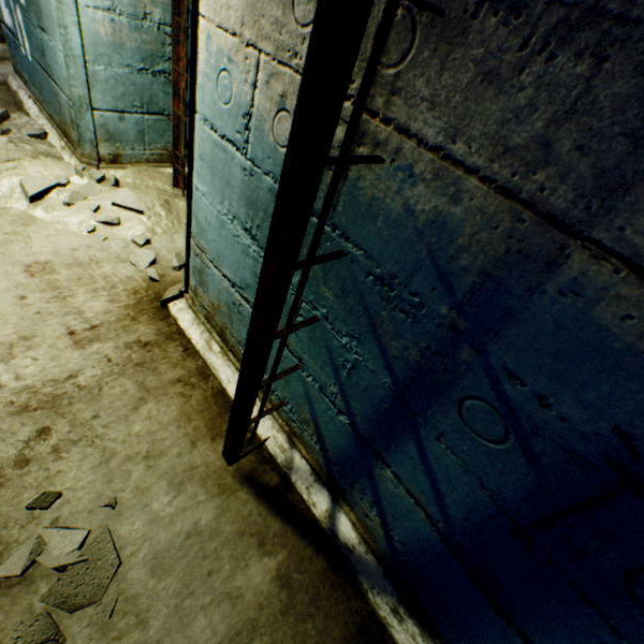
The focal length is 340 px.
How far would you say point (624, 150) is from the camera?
0.59 m

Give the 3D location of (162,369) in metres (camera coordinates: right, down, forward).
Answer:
(-0.93, 0.28, 1.99)

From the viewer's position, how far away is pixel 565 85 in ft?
2.04

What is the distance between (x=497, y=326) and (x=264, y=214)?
95 centimetres

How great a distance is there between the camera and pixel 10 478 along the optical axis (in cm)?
143

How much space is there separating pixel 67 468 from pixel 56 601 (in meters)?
0.51

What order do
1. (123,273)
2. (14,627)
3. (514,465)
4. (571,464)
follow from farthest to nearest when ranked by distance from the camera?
(123,273), (14,627), (514,465), (571,464)

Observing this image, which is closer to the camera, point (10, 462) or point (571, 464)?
point (571, 464)

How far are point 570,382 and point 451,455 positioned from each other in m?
0.43

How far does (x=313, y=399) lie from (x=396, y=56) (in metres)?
1.22

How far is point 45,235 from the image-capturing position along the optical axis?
247 cm

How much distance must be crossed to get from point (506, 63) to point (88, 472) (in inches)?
79.7

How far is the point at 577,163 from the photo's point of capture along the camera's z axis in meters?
0.64

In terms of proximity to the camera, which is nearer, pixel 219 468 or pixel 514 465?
pixel 514 465

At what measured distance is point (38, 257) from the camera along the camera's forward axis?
7.58 ft

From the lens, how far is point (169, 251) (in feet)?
9.00

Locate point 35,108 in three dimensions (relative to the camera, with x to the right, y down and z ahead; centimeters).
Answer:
(-300, -223, 355)

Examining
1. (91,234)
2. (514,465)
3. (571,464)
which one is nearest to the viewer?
(571,464)

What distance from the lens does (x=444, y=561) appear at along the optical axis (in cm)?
121

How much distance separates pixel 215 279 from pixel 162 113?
2.23 metres

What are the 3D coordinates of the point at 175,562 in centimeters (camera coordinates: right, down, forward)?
(-60, 99, 140)

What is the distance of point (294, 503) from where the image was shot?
5.55ft

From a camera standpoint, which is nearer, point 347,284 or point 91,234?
point 347,284
